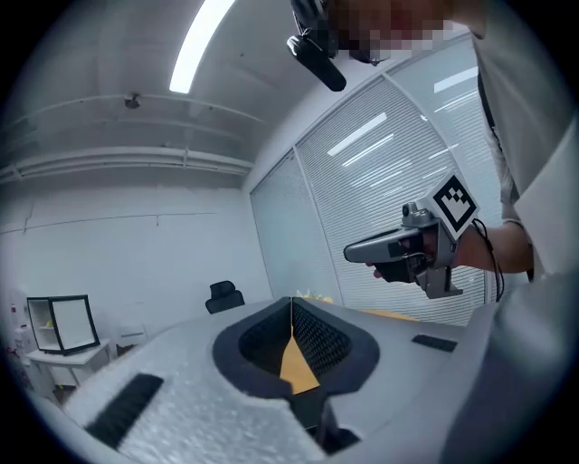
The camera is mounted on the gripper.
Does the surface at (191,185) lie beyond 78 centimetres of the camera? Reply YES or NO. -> YES
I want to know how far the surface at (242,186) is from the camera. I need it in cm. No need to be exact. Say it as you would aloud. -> two hundred forty-three centimetres
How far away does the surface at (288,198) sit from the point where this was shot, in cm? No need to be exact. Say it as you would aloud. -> one hundred fifty-five centimetres
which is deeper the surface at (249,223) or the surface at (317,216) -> the surface at (249,223)
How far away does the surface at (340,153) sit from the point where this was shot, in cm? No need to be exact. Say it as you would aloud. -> one hundred five centimetres
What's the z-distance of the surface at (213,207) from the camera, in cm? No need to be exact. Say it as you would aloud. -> two hundred two centimetres
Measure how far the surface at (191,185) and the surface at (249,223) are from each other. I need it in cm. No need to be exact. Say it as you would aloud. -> one hundred sixteen centimetres
